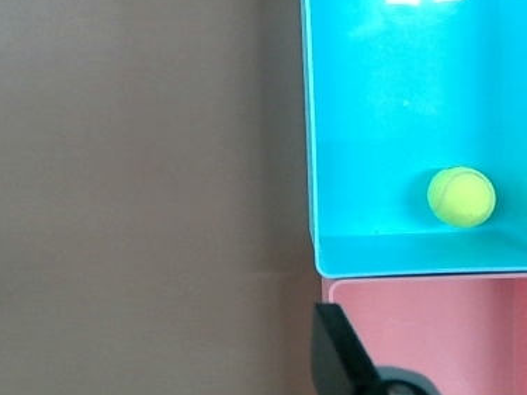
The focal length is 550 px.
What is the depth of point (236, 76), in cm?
62.6
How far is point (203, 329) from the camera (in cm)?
65.1
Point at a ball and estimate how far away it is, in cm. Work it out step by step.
Position in the image: (460, 193)
Edges: (461, 166), (461, 227)
Apparent size = 227 - 166 = 61 px
Physical size ≈ 6.4 cm
Distance from the camera = focal length × physical size / apparent size = 550 × 6.4 / 61 = 57.7 cm
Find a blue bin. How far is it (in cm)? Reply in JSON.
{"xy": [434, 44], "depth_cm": 61.1}
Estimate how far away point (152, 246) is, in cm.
64.7
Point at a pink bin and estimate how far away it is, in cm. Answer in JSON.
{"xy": [488, 336], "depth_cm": 62.8}
